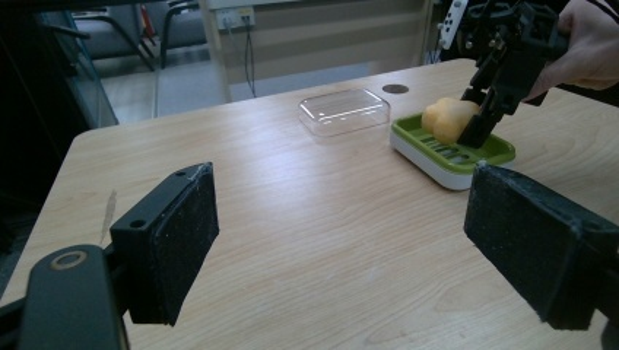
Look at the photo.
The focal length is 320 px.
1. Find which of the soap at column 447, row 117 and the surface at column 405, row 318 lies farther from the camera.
the soap at column 447, row 117
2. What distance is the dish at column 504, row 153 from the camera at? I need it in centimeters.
34.4cm
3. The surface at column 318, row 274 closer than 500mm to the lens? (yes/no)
yes
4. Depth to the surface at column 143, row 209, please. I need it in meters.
0.073m
